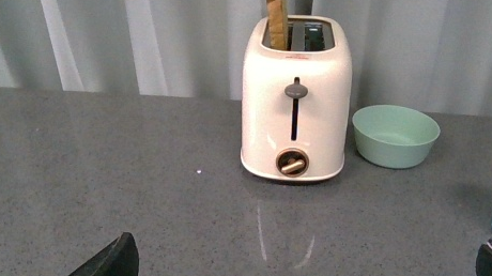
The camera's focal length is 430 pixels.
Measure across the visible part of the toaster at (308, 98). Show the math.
Real size ≈ 12.3 cm
Edge pixels: (242, 96), (348, 100)
Apparent size = √((348 − 242)² + (100 − 96)²) = 106 px
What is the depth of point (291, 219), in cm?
48.9
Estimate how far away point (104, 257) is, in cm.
8.8
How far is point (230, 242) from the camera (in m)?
0.456
